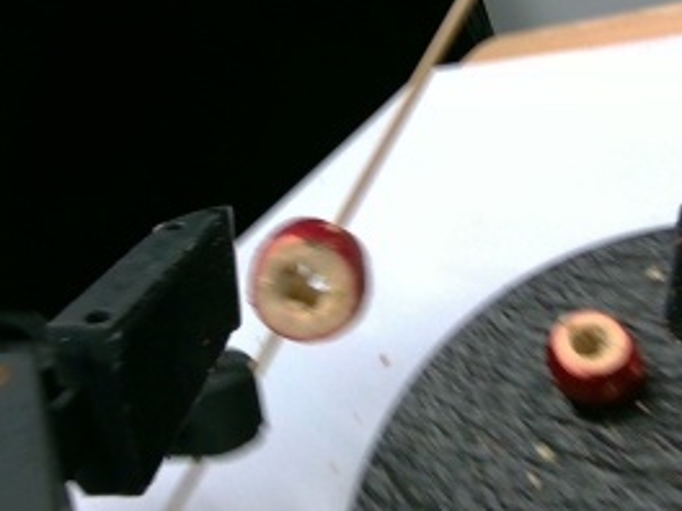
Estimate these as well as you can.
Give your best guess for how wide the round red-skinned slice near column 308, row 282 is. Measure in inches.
1.1
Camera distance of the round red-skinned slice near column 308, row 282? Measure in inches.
5.2
